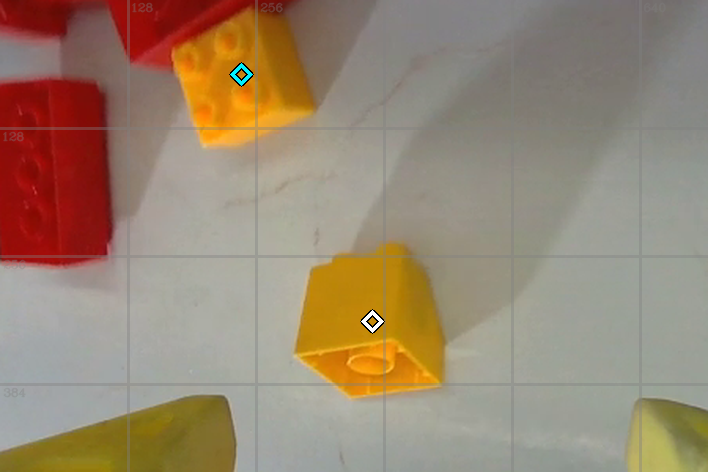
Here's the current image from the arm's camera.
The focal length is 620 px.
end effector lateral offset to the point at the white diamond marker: left: 0.6 inches
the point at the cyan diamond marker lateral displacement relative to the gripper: left: 2.2 inches
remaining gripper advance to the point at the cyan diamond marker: 4.2 inches
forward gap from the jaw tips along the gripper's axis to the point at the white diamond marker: 2.5 inches
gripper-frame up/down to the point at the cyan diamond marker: up: 1.0 inches
